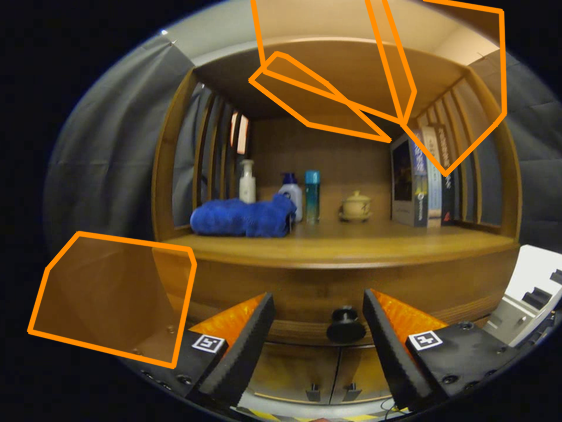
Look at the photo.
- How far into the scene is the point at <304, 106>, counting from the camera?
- 49.2 cm
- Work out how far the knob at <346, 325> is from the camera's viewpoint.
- 13.5 cm
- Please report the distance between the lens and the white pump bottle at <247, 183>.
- 51.5 cm
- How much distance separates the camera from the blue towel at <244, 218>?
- 29.5 cm
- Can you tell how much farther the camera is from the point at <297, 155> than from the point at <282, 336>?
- 37.1 cm
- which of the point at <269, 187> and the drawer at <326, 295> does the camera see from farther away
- the point at <269, 187>
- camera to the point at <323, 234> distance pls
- 31.9 cm
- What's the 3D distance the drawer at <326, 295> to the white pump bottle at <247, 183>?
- 40.6 cm
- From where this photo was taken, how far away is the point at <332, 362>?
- 18.0 cm
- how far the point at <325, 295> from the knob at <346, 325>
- 5.1 cm
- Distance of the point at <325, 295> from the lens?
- 18.4 cm
